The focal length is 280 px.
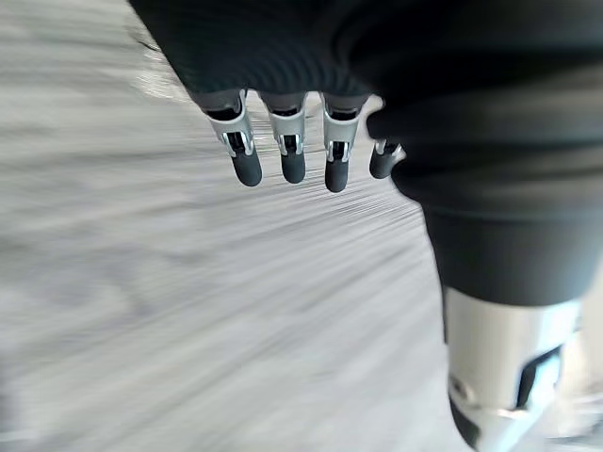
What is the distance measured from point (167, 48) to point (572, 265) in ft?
0.384

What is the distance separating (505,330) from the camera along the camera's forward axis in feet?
0.233

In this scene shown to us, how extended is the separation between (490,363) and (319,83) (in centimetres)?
9.2

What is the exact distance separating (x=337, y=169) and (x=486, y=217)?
151mm

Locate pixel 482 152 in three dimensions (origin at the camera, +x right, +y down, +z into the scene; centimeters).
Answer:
(3.4, -1.6, 5.7)

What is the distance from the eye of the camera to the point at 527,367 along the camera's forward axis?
0.240 ft

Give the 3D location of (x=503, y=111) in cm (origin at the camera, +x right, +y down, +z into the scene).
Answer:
(3.5, -2.2, 5.1)

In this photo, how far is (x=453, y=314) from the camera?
0.266 feet

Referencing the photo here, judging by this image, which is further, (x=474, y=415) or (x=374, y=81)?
(x=474, y=415)

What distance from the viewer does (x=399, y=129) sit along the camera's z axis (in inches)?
2.55

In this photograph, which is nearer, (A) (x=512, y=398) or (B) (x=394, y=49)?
(B) (x=394, y=49)

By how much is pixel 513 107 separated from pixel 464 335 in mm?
58

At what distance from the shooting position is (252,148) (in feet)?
0.555

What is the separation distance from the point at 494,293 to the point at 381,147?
5.05 inches

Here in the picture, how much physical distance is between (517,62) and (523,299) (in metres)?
0.050

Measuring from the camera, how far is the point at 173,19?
72mm

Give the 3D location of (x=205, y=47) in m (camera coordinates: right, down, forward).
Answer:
(-0.029, -0.052, 0.079)

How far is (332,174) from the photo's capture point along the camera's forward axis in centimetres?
21.4

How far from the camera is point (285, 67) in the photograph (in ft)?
0.266

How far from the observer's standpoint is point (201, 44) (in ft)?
0.258
